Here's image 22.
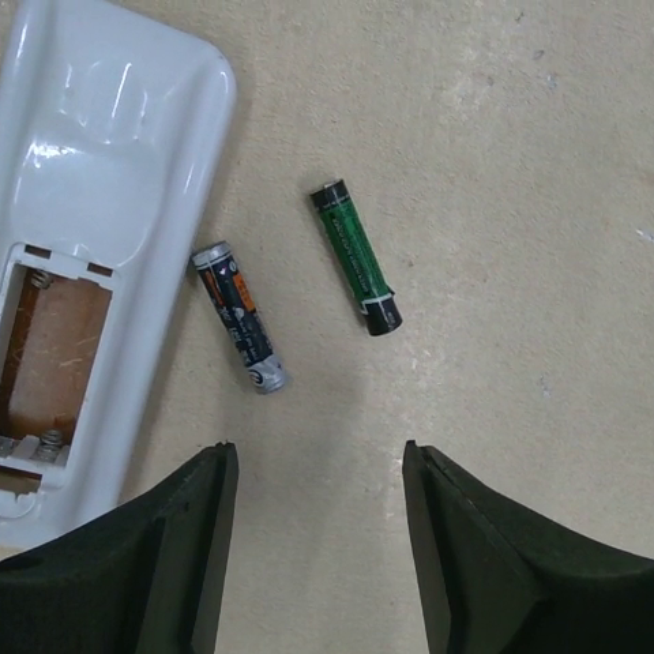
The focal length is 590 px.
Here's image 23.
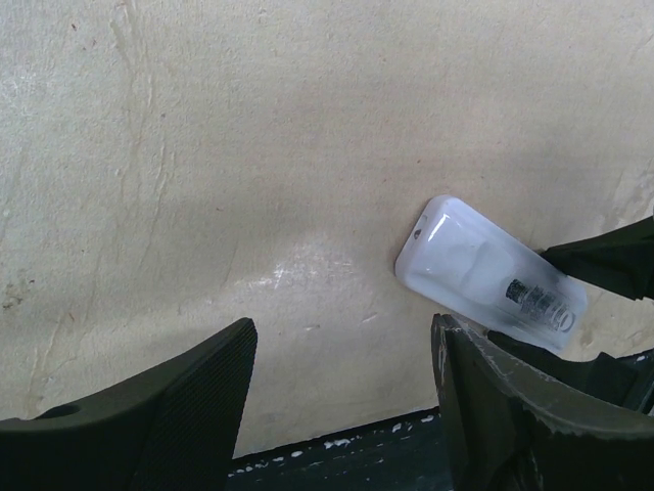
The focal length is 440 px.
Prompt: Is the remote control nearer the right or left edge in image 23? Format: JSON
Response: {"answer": "right"}

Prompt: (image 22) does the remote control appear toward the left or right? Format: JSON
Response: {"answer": "left"}

